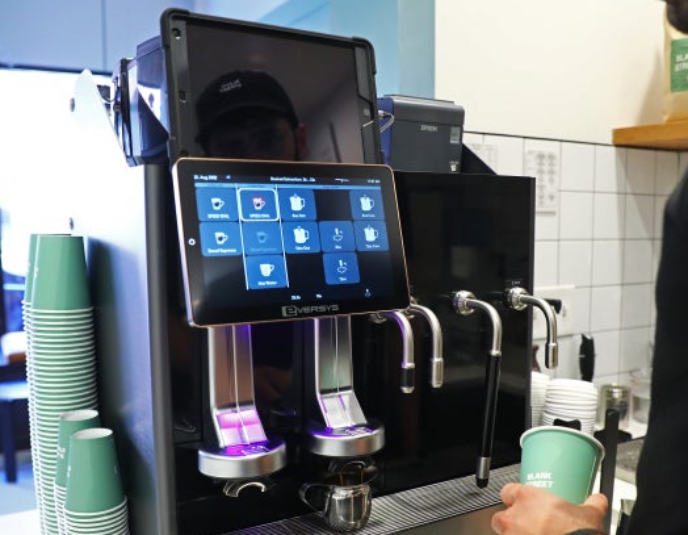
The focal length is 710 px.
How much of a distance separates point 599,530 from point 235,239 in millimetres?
444

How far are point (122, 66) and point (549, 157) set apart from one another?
0.95 metres

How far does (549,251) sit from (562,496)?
3.08ft

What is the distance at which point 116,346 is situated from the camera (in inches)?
35.2

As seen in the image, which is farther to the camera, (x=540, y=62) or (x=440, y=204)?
(x=540, y=62)

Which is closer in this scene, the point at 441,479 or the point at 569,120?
the point at 441,479

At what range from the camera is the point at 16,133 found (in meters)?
4.01

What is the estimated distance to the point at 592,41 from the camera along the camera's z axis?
5.31 feet

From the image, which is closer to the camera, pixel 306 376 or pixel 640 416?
pixel 306 376

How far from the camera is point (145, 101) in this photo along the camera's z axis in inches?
34.8

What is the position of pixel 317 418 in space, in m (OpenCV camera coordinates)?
(-0.03, 0.18, 0.85)

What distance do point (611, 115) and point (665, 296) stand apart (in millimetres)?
1322

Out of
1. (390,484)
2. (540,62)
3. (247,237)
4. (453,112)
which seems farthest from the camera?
(540,62)

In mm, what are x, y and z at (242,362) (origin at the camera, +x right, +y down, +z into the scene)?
(-116, 108, 804)

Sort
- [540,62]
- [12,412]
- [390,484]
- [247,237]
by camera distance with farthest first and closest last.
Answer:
[12,412] → [540,62] → [390,484] → [247,237]

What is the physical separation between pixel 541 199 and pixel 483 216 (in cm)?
59

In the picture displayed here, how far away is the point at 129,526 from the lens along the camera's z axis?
0.90m

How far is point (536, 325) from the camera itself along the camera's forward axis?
1475 millimetres

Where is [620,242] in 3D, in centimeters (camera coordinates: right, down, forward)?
(68, -6, 172)

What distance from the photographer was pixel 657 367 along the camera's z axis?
0.50 meters

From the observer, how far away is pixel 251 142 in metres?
0.85

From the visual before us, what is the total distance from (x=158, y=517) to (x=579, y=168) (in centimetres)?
123

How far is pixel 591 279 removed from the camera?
65.7 inches
